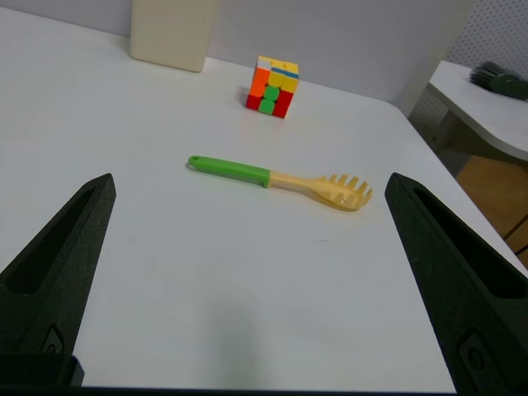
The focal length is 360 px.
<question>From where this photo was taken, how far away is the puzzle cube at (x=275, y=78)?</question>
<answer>It's 17 inches away.</answer>
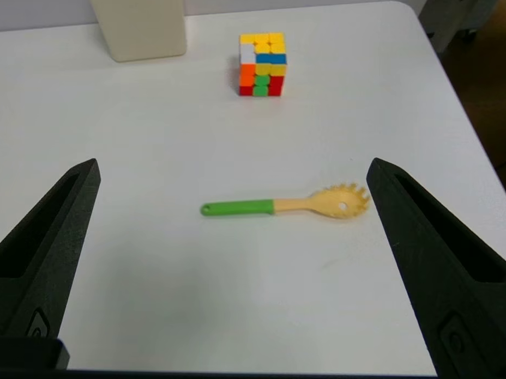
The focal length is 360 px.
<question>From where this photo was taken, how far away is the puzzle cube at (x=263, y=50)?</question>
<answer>It's 17 inches away.</answer>
